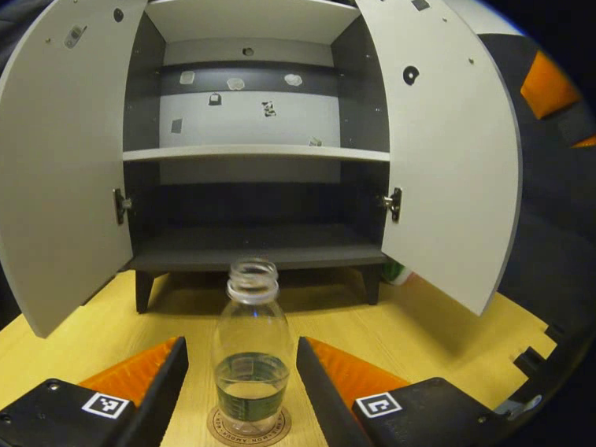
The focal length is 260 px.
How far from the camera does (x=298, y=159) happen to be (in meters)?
0.637

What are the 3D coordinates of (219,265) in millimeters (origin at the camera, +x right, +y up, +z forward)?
(-123, -76, 378)

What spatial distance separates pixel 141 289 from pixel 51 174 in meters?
0.317

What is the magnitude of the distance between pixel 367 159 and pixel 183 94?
491 millimetres

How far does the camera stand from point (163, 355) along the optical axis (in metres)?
0.105

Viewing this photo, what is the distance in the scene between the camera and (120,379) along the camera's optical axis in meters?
0.071

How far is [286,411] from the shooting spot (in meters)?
0.229

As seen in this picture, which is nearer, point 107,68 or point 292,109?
point 107,68

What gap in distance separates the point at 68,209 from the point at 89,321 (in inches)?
12.34

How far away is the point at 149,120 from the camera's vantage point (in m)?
0.459

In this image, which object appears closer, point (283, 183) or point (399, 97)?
point (399, 97)

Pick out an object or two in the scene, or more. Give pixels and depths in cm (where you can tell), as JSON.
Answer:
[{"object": "round coaster", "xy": [249, 441]}, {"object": "yellow wooden counter", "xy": [70, 341], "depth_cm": 25.4}, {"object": "cabinet", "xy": [255, 151], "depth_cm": 36.4}]

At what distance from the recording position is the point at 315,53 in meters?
0.583

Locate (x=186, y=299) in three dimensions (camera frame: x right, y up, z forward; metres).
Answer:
(-0.231, -0.184, 0.470)

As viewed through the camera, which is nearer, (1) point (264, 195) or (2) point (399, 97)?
(2) point (399, 97)

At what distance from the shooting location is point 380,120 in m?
0.456

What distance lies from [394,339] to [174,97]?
795 millimetres

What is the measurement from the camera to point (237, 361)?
0.466ft
